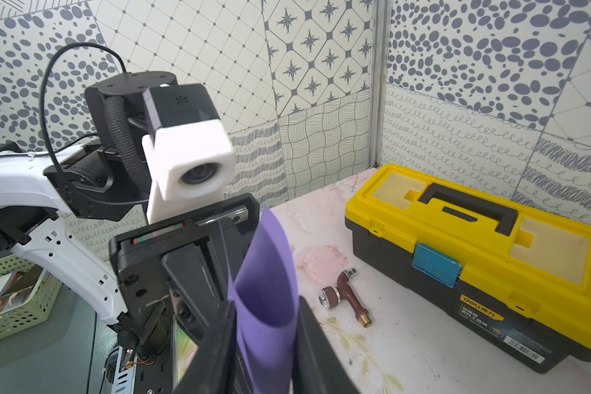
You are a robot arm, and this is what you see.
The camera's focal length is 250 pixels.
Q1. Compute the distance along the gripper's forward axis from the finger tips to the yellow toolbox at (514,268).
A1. 0.190 metres

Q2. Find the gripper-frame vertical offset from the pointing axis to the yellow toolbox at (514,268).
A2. 0.179 metres down

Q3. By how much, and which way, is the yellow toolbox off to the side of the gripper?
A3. 0.356 metres right

